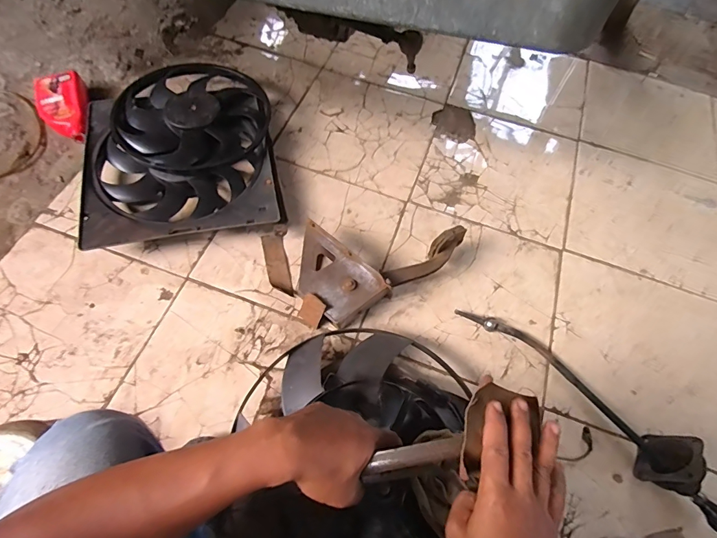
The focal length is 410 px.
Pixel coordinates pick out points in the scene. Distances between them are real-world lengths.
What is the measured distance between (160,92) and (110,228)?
1.293ft

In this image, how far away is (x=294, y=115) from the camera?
1135 millimetres

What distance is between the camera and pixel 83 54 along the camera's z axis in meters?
1.10

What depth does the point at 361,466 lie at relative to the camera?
0.35 m

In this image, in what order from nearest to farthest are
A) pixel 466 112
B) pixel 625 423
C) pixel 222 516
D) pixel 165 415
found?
pixel 222 516
pixel 165 415
pixel 625 423
pixel 466 112

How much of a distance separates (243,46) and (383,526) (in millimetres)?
1299

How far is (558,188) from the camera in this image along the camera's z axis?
1.08 m

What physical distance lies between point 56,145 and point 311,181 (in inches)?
24.84

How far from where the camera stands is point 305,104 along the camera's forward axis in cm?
115.5

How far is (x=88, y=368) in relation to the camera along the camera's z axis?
75.6 centimetres

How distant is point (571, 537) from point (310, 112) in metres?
1.13

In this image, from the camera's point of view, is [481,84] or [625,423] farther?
[481,84]

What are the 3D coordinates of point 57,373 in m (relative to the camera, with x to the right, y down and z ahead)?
(-0.563, 0.195, 0.747)

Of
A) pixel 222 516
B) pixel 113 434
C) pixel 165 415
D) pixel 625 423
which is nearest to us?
pixel 113 434

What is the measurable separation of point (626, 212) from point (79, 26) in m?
1.61

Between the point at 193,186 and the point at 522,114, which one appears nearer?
the point at 193,186

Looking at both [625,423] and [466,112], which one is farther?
[466,112]

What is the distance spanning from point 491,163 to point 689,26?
982mm

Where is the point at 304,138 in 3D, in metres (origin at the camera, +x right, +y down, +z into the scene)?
(-0.147, -0.358, 1.106)

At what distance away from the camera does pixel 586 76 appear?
1.27 meters

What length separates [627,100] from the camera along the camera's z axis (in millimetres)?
1246

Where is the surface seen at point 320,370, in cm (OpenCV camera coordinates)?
(-7.2, 19.0, 75.6)

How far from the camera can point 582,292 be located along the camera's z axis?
3.107 feet
